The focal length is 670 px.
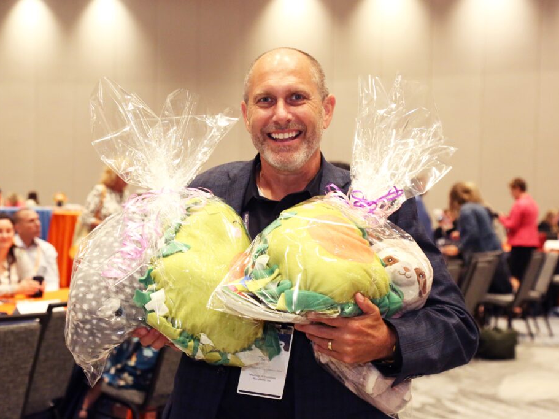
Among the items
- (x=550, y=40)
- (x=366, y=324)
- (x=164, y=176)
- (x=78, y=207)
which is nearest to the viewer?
(x=366, y=324)

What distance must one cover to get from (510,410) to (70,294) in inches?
156

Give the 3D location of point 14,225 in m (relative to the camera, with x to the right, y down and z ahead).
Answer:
(-1.96, 0.12, 4.96)

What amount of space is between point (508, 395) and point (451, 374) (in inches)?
29.1

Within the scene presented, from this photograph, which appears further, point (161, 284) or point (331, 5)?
point (331, 5)

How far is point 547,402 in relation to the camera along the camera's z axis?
4.79m

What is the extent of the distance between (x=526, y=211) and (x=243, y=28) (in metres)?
6.97

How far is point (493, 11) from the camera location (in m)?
12.2

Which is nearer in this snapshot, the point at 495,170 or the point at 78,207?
the point at 78,207

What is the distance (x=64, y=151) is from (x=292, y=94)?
13327 mm

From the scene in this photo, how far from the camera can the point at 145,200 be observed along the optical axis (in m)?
1.44

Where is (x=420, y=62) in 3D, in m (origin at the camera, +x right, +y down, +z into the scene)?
(2.61, -2.71, 12.40)

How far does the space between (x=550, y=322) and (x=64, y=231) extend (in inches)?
237

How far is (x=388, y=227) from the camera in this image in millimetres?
1380

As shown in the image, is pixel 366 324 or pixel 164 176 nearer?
pixel 366 324

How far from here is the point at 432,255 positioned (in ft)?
4.80

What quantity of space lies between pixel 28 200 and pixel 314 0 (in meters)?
6.41

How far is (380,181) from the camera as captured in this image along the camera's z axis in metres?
1.44

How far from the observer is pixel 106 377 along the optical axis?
10.6 ft

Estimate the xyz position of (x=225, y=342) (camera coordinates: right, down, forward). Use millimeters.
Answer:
(-99, 244, 1232)

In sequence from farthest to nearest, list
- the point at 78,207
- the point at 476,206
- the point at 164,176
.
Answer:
1. the point at 78,207
2. the point at 476,206
3. the point at 164,176

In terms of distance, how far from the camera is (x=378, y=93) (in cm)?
153

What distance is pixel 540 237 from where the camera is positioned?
988 cm
